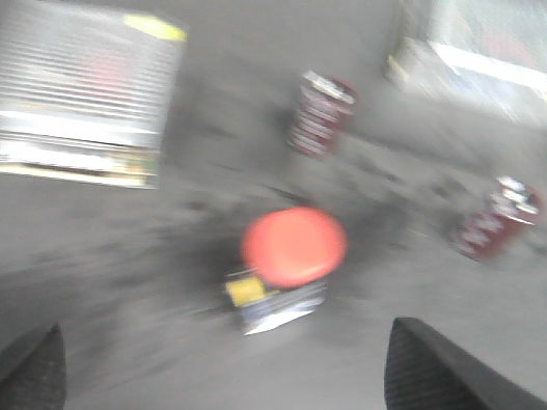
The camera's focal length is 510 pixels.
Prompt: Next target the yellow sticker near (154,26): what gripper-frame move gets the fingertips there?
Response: left 4.8 centimeters, up 7.0 centimeters, forward 28.3 centimeters

